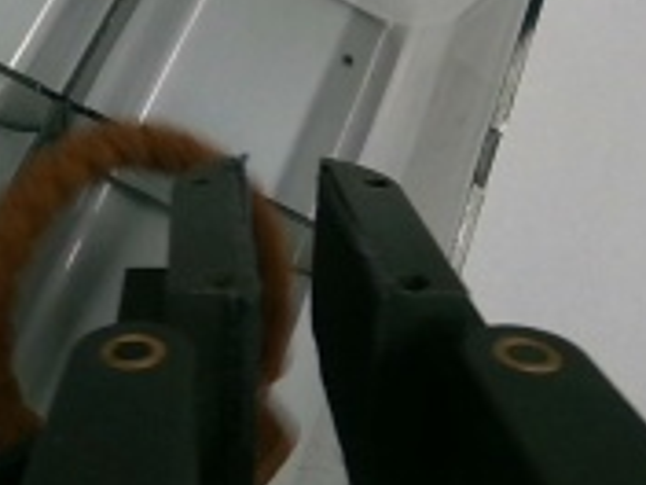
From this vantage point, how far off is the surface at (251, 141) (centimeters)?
15.8cm
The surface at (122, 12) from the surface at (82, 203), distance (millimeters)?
36mm
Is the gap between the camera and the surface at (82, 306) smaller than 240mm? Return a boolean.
True
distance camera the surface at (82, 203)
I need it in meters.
0.141m
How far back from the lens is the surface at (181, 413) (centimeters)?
6.4cm
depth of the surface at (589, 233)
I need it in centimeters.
18.4cm
